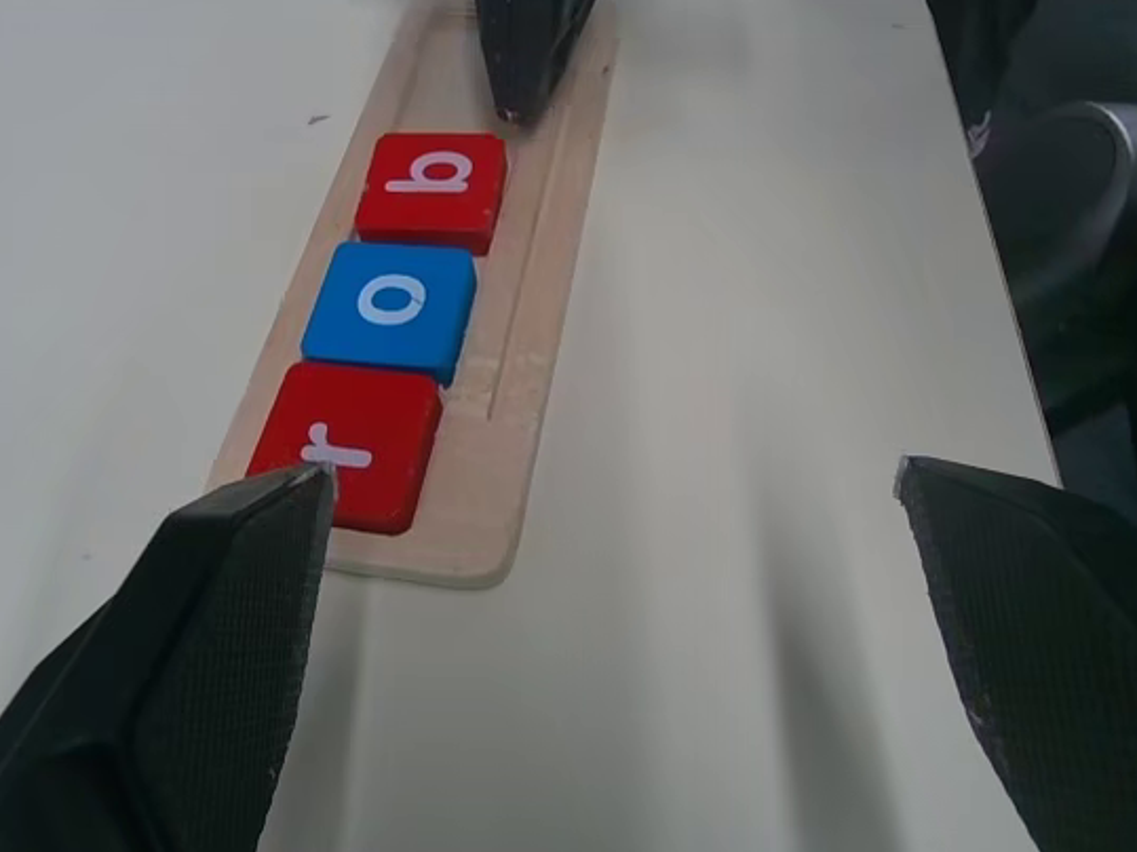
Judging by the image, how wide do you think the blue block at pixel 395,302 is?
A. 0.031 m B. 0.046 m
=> A
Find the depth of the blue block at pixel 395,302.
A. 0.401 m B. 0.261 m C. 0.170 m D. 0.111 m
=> C
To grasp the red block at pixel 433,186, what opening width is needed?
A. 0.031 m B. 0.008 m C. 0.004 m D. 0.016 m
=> A
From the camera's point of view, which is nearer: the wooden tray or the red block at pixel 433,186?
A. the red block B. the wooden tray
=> B
